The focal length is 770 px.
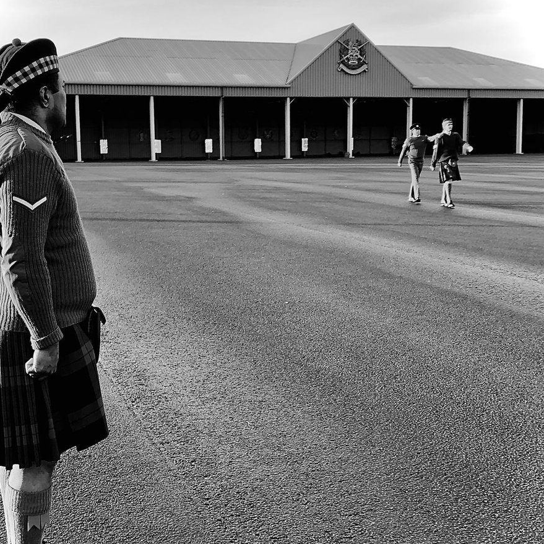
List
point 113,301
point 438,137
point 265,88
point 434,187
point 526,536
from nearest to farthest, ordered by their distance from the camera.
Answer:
point 526,536 < point 113,301 < point 438,137 < point 434,187 < point 265,88

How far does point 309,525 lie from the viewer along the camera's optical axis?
10.8 ft

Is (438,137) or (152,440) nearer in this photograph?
(152,440)

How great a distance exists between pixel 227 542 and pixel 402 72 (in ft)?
156

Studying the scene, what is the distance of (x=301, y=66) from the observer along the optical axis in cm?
4736

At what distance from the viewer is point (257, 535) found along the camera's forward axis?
3.21 meters

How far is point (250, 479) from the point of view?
374 centimetres

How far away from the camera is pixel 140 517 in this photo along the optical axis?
131 inches

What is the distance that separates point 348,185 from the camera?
75.2 ft

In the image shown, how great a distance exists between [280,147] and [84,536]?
51.2 m

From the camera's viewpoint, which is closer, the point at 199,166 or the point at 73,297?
the point at 73,297

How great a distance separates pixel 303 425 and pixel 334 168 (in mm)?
30499

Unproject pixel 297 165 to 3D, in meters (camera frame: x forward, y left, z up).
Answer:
(37.87, -1.27, 5.23)

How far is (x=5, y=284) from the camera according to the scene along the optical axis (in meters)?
2.52

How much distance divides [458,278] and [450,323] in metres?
2.09

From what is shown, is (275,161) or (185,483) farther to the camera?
(275,161)

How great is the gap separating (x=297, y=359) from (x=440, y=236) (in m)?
6.87

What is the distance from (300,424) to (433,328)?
2.54m

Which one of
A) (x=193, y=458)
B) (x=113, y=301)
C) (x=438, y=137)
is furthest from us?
(x=438, y=137)

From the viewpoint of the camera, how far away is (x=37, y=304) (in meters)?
2.48

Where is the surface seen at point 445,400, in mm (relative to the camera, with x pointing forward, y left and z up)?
(4862, -1085, -800)

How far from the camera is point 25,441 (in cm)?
262

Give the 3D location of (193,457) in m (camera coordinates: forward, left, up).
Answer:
(3.98, 0.41, -0.96)
